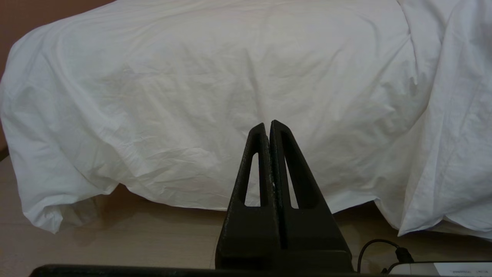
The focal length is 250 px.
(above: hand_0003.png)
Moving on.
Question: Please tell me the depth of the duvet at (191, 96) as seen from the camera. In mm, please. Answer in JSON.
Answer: {"result_mm": 532}

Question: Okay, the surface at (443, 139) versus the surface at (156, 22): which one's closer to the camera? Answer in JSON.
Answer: {"result": "surface at (443, 139)"}

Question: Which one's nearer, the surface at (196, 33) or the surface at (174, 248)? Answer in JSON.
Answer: {"result": "surface at (196, 33)"}

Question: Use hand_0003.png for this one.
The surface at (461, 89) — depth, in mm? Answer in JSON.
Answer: {"result_mm": 434}

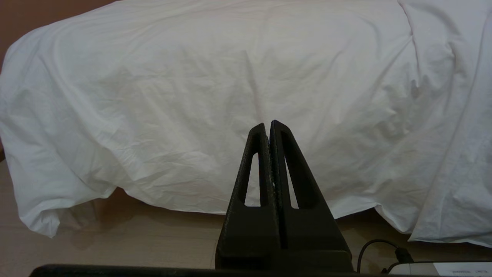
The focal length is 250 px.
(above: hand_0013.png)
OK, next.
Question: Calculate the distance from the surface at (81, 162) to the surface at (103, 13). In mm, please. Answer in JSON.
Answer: {"result_mm": 428}

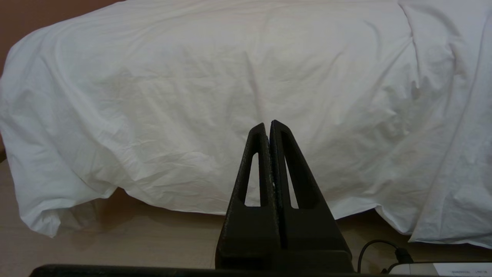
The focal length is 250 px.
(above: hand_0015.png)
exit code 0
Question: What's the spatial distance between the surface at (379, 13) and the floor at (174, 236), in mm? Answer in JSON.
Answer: {"result_mm": 832}

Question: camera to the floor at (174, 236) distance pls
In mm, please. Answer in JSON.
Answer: {"result_mm": 829}

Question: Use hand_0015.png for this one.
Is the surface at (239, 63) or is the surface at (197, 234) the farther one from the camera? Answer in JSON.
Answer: {"result": "surface at (197, 234)"}

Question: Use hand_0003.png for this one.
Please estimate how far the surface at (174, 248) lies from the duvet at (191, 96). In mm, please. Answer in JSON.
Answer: {"result_mm": 517}

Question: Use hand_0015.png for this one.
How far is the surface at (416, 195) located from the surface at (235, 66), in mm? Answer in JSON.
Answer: {"result_mm": 453}

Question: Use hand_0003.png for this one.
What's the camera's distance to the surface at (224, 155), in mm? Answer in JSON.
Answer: {"result_mm": 547}

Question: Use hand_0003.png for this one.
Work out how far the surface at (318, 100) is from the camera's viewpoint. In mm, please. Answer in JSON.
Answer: {"result_mm": 492}

